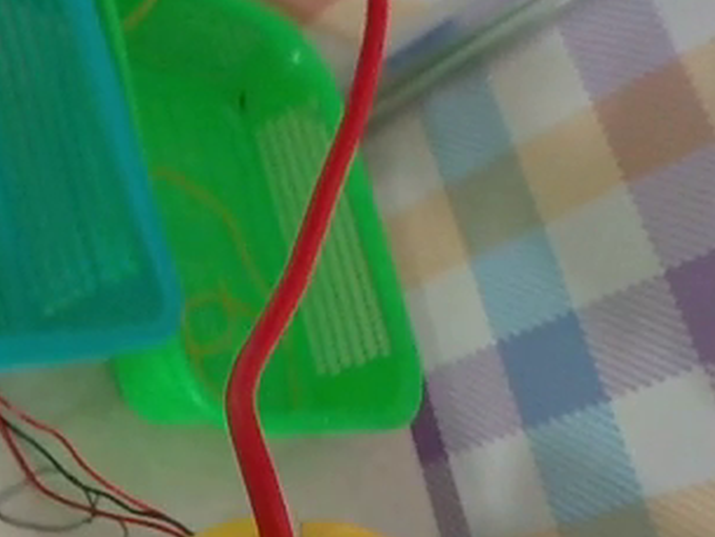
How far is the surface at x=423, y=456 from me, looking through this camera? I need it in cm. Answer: 93.8 cm
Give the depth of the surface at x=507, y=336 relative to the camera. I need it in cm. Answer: 91.2 cm
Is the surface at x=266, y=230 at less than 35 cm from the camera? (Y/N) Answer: N
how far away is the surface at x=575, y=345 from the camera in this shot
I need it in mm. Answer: 871 mm
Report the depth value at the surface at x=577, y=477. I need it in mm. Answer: 854 mm
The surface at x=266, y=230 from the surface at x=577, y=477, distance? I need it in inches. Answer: 14.1 in
